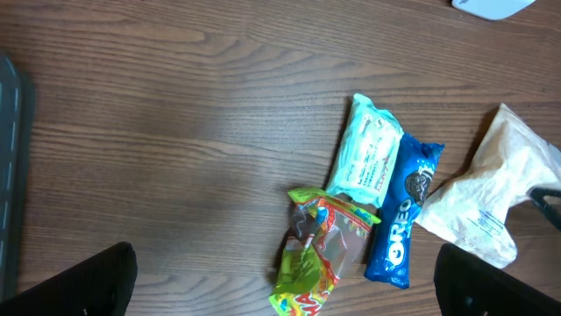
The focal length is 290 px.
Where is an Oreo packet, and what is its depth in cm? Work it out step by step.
Pixel: (419, 154)
Edge pixels: (386, 282), (421, 143)
Span in pixels = √((421 - 386)² + (282 - 143)²) = 143 px
Actual span ≈ 17.9 cm
Depth = focal length · actual span / span in pixels = 290 · 17.9 / 143 = 36.3 cm
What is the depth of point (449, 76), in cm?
39.0
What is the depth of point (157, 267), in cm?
33.1
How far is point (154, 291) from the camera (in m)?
0.332
